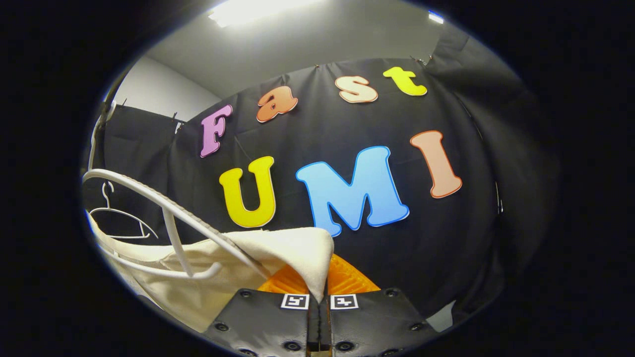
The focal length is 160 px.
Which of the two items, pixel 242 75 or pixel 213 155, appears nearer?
pixel 213 155

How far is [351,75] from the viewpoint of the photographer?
62.2 centimetres

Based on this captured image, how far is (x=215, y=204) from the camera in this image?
2.146 feet

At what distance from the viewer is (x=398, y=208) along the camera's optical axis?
19.39 inches

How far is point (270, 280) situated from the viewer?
0.090m

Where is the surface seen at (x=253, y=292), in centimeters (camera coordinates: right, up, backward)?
(-3.7, -7.2, -6.4)

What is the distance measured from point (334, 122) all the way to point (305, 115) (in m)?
0.133

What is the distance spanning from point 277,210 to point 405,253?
526 millimetres

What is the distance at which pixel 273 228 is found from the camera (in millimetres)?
573

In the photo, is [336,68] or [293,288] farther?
[336,68]

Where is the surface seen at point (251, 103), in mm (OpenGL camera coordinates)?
(-358, 479, -702)

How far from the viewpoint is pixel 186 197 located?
0.694m

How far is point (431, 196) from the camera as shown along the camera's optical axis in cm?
48.2

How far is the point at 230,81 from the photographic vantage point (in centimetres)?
134.0

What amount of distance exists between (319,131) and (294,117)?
0.145 m

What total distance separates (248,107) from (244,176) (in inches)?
16.92

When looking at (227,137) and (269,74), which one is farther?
(269,74)

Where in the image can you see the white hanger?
(168, 217)
